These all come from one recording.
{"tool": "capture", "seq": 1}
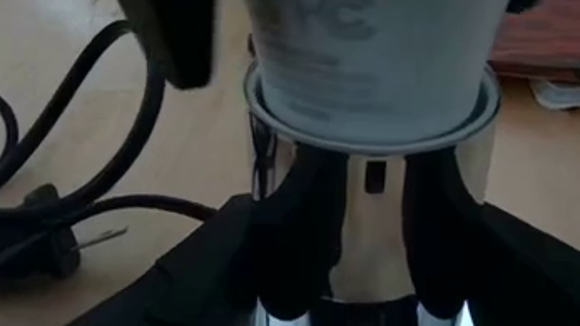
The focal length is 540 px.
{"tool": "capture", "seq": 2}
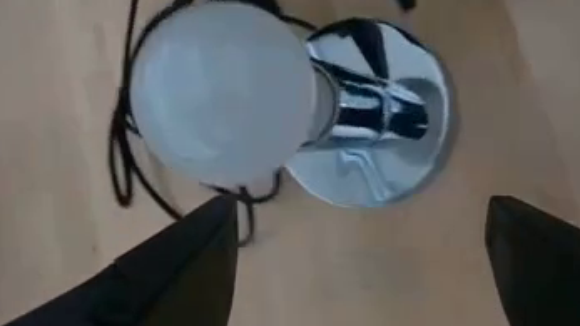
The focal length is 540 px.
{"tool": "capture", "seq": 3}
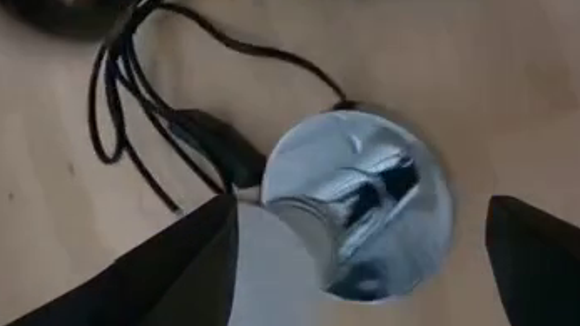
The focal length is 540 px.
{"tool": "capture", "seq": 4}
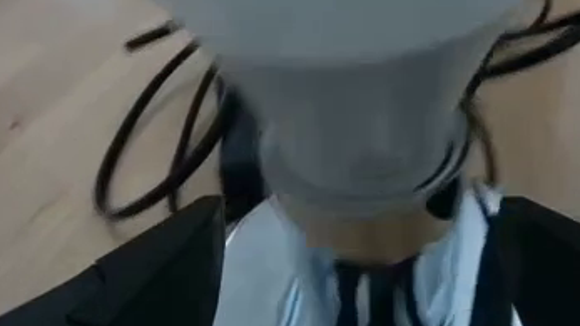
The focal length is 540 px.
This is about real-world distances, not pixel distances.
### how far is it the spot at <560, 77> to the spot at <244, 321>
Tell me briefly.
Looks like 15.7cm.

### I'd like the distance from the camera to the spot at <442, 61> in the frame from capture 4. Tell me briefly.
Around 6.4cm.

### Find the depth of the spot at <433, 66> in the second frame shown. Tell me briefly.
It's roughly 24.8cm from the lens.

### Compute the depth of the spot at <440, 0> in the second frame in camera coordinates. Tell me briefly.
Maybe 26.1cm.

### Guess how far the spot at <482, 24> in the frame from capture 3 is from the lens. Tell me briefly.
That's 23.3cm.

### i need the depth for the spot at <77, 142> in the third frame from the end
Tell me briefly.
39.0cm, roughly.

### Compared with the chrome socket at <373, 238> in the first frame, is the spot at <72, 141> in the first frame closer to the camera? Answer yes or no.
No.

